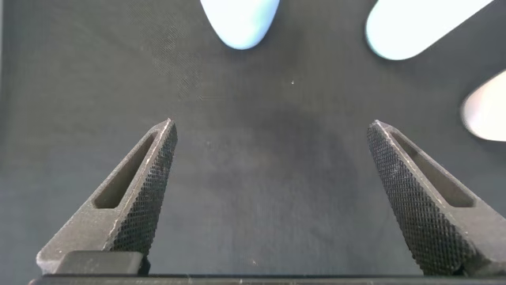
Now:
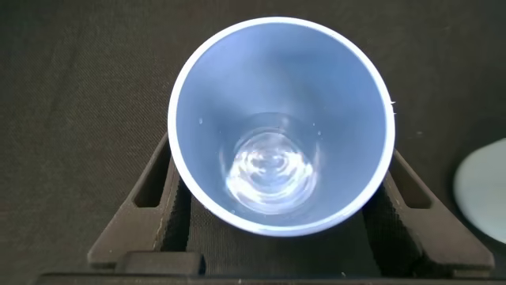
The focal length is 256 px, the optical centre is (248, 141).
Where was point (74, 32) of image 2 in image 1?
out of view
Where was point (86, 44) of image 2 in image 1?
out of view
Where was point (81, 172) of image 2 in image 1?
[101, 24]
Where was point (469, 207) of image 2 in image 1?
[370, 38]
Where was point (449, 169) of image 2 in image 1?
[364, 19]
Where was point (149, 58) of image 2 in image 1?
out of view
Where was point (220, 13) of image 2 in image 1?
out of view
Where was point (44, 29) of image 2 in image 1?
out of view
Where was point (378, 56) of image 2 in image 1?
out of view
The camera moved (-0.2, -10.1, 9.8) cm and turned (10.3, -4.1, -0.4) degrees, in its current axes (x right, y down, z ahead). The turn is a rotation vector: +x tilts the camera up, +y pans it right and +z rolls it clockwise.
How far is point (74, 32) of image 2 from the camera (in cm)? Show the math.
In image 1: out of view, so can't triangulate
Depth ≈ 26.7 cm
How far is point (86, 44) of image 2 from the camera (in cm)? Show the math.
In image 1: out of view, so can't triangulate
Depth ≈ 25.9 cm
